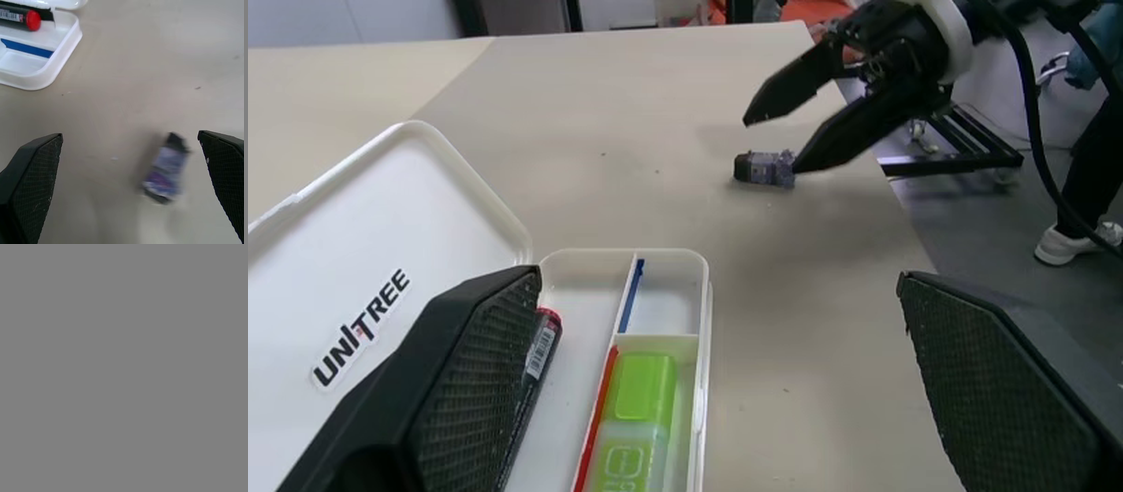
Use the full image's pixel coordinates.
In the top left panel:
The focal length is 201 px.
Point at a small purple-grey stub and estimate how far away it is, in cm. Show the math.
Pixel: (165, 168)
Edges: (153, 161), (181, 175)
Size in the image = √((181 - 153)² + (175 - 161)²) = 31 px
Real size ≈ 2.0 cm
Distance from the camera = focal length × real size / size in the image = 201 × 2.0 / 31 = 13.0 cm
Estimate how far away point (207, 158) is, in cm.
9.5
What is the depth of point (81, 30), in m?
0.215
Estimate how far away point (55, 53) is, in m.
0.186
